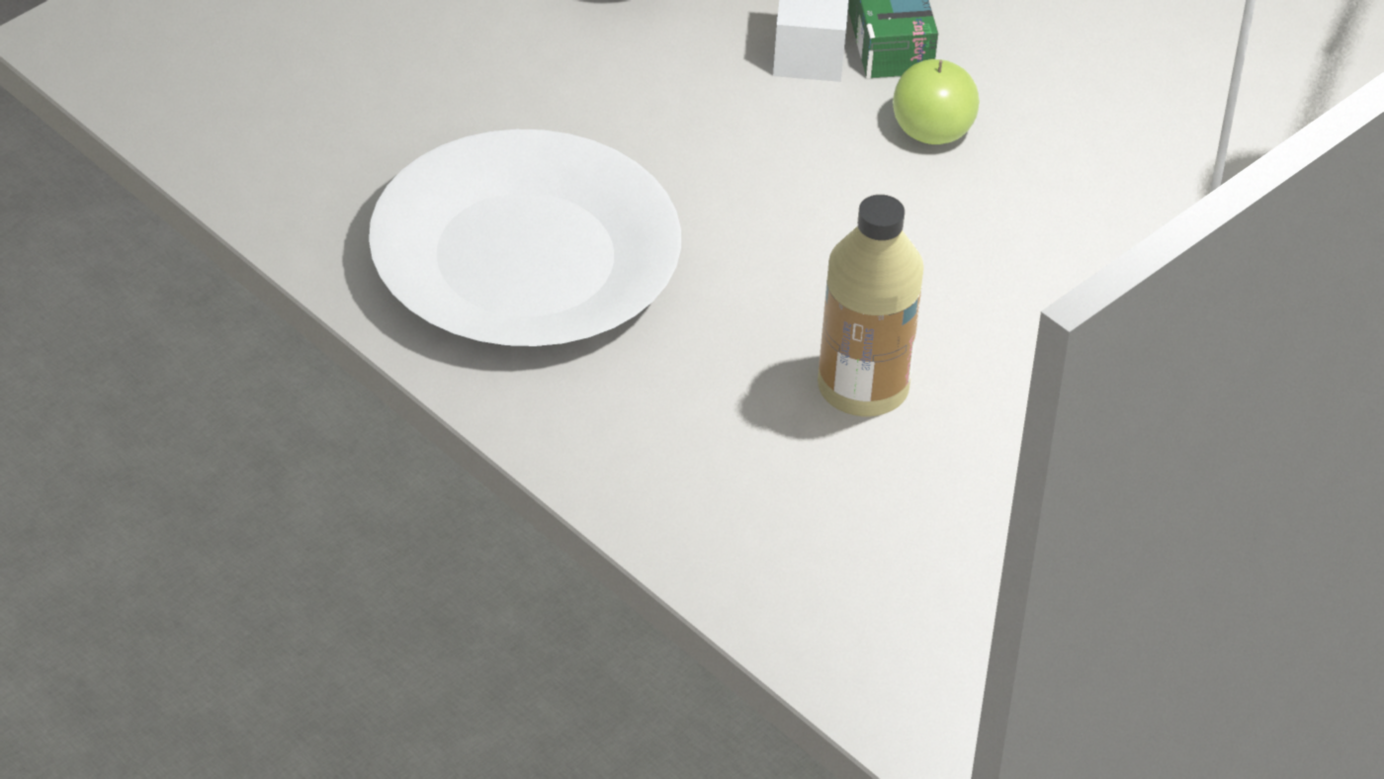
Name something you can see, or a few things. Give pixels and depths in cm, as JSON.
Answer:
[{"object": "bottle", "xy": [871, 312], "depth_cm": 251.1}]

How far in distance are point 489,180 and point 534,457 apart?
259mm

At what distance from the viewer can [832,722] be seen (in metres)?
2.399

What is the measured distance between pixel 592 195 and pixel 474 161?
8.8 centimetres

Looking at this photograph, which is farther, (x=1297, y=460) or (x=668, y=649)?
(x=668, y=649)

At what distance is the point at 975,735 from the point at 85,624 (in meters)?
1.366

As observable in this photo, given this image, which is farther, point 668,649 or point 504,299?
point 668,649

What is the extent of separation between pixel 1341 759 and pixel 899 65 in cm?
59.4

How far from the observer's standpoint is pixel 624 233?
2684 mm

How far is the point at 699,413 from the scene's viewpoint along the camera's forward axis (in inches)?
101.48

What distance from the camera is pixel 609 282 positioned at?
2.653 meters

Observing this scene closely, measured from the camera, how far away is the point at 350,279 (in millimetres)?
2652

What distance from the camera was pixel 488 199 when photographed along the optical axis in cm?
270.8

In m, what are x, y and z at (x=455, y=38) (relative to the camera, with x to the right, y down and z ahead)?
(-0.174, -0.258, 2.831)

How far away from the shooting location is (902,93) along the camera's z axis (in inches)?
108.05

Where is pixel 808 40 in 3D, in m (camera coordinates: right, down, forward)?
(0.084, -0.253, 2.788)

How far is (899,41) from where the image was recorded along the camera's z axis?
279.5 centimetres
